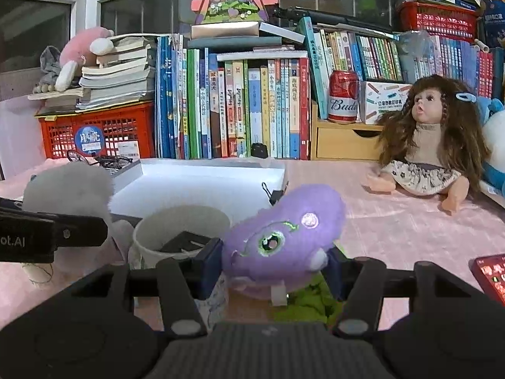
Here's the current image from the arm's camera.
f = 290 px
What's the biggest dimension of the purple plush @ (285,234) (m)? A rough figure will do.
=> 0.06 m
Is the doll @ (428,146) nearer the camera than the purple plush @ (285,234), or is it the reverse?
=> the purple plush
